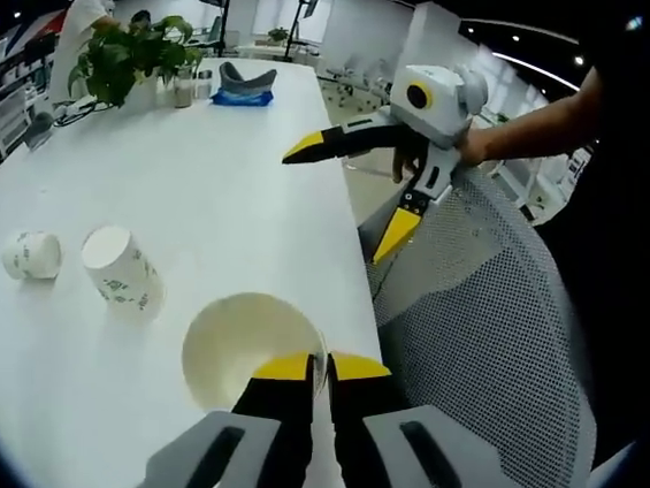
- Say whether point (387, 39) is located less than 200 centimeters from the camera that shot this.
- No
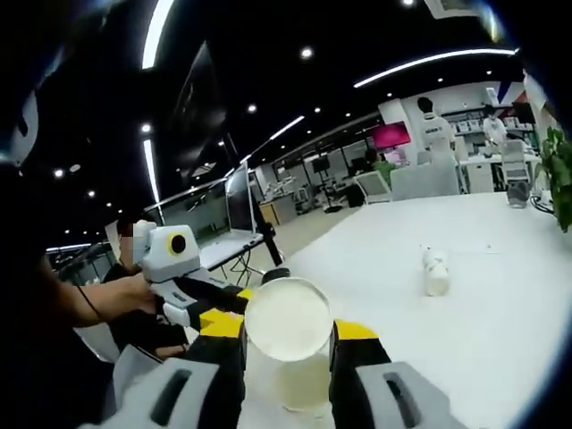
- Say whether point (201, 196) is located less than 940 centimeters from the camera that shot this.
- Yes
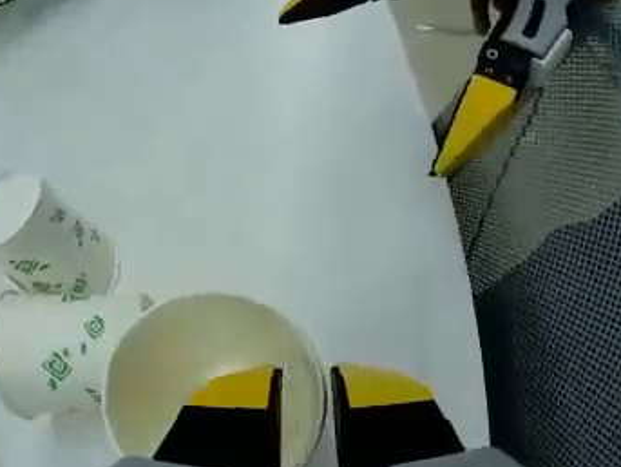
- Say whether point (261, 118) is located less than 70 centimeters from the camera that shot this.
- Yes
